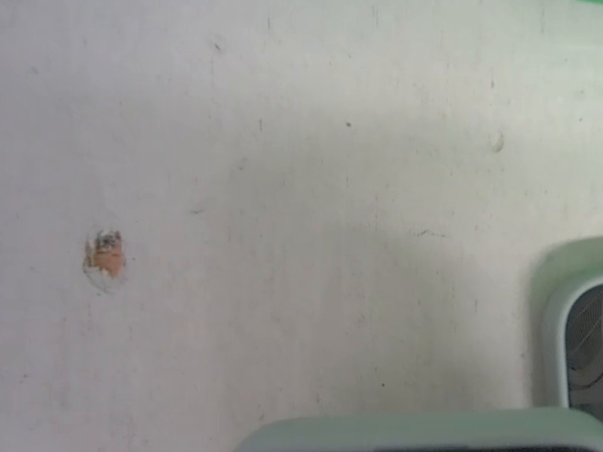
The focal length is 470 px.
Distance from the point at 344,18 to the point at 459,98 in mm? Just the number. 33
i need the depth for the point at 378,341
(in mm) Just the number. 117
depth of the point at 344,18
(in mm) Just the number. 118
Work out how far the point at 358,215 is from the camera's viewpoint. (in mm) Just the number. 117
What is the true 3D distance from the point at 358,215 to the point at 567,133 in mm? Just the number. 58
How far is the point at 426,128 away from the point at 378,341 in mm? Just the number. 52
Can you tell how far the point at 121,412 is from the camera in mm? Just the number. 119
Depth reading at the point at 459,98 in mm? Just the number. 117
